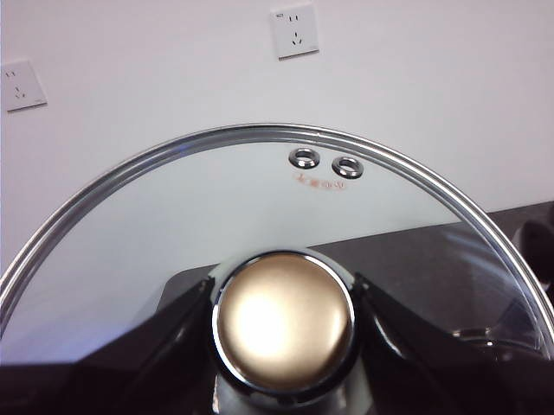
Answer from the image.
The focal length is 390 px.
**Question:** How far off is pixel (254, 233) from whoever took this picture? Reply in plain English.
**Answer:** 19.9cm, roughly.

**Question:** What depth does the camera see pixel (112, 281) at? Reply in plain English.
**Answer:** Pixel (112, 281) sits about 18.3cm away.

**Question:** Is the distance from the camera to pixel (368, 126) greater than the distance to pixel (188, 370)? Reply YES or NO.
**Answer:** YES

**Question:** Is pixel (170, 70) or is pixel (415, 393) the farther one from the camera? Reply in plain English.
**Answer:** Looks like pixel (170, 70).

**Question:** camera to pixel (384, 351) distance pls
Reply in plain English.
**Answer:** The depth is 9.5cm.

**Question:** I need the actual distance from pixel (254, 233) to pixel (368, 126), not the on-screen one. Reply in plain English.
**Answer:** 74.2cm

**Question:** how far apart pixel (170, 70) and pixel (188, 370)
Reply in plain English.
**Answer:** Close to 80.8cm.

